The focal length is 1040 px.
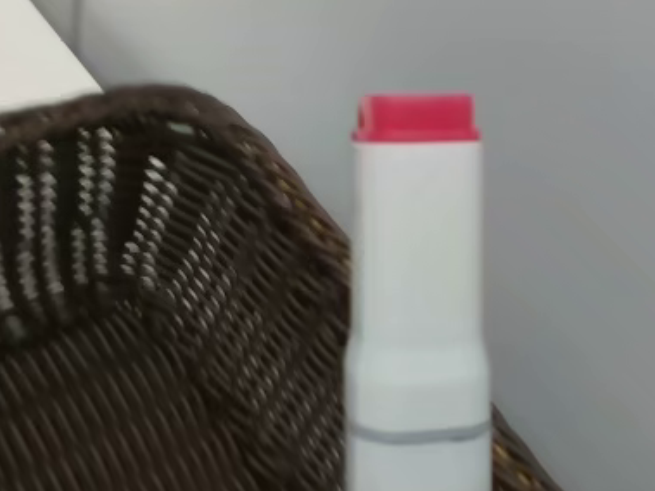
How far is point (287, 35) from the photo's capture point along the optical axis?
0.42 meters

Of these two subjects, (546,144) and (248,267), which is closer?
(546,144)

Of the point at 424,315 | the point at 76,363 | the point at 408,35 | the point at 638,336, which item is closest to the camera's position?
the point at 424,315

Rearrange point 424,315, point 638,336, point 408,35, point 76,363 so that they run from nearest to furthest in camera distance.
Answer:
1. point 424,315
2. point 638,336
3. point 408,35
4. point 76,363

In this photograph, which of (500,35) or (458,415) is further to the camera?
(500,35)

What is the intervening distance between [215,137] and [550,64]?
13.3cm

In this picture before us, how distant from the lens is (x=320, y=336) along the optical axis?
14.70 inches

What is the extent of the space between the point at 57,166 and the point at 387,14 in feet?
0.42

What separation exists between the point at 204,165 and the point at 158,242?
0.135ft

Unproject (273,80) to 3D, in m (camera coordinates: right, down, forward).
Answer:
(-0.022, -0.068, 0.438)

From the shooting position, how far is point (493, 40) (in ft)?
1.09

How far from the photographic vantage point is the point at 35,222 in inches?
15.31

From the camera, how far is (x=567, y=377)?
1.156 ft

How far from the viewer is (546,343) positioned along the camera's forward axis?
0.36m

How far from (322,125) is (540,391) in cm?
13.8

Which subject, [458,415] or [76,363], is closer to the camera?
[458,415]

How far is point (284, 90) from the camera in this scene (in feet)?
1.42

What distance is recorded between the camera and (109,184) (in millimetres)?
398

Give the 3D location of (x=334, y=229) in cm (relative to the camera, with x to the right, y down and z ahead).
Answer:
(0.2, -0.6, 37.1)

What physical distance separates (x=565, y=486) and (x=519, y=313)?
0.07 m

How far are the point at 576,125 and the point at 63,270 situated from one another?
20.6 cm

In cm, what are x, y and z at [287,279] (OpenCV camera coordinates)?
(-1.4, 1.2, 38.1)

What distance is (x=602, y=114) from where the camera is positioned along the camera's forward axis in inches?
12.08
